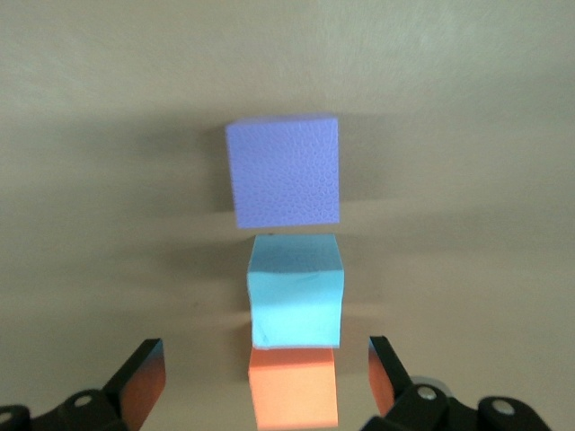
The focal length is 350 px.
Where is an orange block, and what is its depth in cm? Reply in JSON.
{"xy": [293, 389], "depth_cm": 25.0}
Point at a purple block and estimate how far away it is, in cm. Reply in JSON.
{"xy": [284, 171], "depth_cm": 18.7}
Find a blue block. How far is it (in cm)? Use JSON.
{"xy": [296, 301], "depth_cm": 21.9}
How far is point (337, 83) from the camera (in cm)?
22.8
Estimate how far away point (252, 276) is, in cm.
21.3
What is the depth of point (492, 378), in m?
0.32
